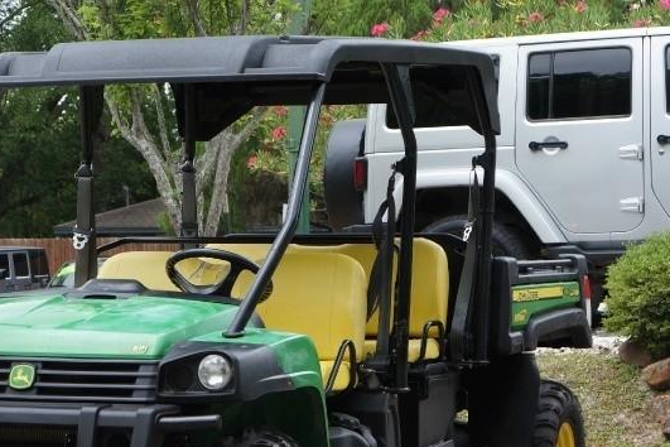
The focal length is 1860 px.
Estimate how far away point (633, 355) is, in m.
12.641
